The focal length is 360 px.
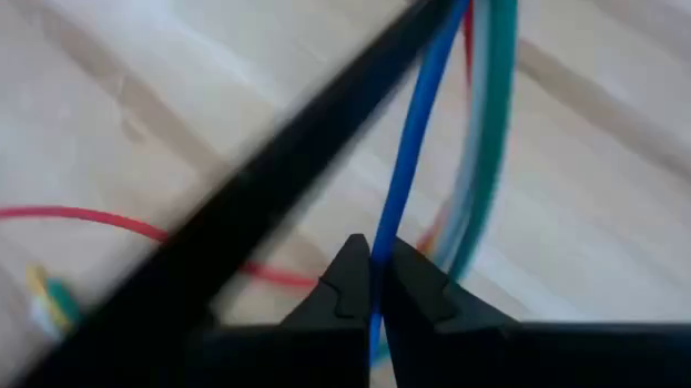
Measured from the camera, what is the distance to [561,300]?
13.6cm

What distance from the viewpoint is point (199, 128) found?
0.16 meters

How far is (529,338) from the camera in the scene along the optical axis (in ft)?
0.12

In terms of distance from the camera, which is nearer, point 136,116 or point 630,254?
point 630,254

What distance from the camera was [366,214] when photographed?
0.15 metres

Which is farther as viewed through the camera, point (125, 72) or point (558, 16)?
point (125, 72)

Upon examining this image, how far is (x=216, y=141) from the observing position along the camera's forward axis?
0.16 meters

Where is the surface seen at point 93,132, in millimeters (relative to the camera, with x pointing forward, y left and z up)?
(171, 121, 30)

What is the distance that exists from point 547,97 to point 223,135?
0.452ft

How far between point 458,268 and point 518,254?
24 mm

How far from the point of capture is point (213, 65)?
0.546ft

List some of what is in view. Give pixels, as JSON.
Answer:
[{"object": "red wire", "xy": [91, 214]}, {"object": "blue wire", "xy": [417, 128]}, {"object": "blurred black strip", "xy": [268, 194]}]

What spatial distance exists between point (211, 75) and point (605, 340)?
172 mm

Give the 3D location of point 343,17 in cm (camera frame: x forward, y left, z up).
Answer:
(16.1, 0.1, 7.9)

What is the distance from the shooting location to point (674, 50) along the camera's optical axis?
14.0cm

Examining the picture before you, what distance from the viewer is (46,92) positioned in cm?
17.8

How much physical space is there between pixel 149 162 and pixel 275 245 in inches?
2.85

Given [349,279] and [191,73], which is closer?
[349,279]
